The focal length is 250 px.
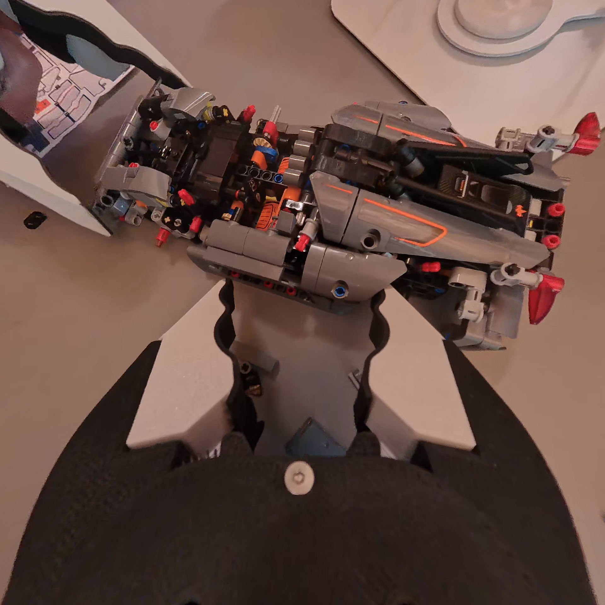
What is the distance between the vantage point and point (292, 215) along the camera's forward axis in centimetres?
12.3

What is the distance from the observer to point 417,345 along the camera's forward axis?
0.086 metres

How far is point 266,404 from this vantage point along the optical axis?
0.157 meters

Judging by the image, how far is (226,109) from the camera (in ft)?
0.518

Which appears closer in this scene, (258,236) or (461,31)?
(258,236)

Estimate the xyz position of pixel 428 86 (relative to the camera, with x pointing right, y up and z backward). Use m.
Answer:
(0.092, 0.157, -0.184)

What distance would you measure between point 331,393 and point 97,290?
18.7cm

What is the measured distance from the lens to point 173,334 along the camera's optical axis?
9.0cm

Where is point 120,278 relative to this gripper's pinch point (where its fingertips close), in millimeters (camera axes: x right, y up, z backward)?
(-137, 3, -37)

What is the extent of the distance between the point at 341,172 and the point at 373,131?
0.091 feet

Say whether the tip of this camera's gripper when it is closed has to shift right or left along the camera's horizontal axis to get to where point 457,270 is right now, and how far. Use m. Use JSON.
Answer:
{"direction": "right", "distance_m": 0.071}

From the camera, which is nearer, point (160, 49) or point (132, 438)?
point (132, 438)

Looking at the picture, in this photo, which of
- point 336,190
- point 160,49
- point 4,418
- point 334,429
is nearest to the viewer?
point 336,190

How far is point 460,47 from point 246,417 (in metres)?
0.295

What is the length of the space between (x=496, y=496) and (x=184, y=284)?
0.616 feet

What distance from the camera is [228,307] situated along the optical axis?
0.371 ft

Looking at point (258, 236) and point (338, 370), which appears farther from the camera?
point (338, 370)

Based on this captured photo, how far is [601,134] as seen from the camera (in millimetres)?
163

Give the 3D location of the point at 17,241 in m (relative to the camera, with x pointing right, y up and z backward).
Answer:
(-0.235, 0.050, -0.209)

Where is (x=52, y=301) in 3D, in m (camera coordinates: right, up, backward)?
(-0.190, 0.001, -0.193)

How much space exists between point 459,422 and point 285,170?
13.4 cm

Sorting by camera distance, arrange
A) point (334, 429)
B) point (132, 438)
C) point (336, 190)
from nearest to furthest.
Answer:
point (132, 438) → point (336, 190) → point (334, 429)

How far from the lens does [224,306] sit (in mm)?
105

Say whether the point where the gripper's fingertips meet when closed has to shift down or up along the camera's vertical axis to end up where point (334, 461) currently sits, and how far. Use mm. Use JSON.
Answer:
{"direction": "down", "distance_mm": 47}

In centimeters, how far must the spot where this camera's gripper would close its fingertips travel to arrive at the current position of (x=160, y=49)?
26.5

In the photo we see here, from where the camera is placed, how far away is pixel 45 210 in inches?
8.35

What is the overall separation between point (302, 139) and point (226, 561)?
17.2 centimetres
